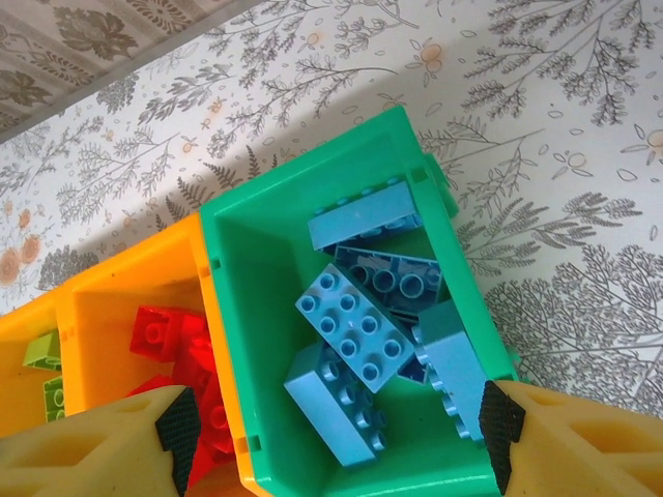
Input: Along the viewing direction, how far away is the point at [307, 213]?
Output: About 24.4 centimetres.
Input: depth of the green bin seen at [269, 197]
If it isn't there, say "n/a".
Output: About 20.9 centimetres.
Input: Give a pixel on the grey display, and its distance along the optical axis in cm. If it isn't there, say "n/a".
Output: n/a
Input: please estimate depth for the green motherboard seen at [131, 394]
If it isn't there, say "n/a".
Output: n/a
Input: Estimate the real-world distance between the point at [418, 388] and the point at [418, 234].
Output: About 9.0 centimetres.
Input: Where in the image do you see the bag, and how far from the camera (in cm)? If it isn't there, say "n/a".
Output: n/a
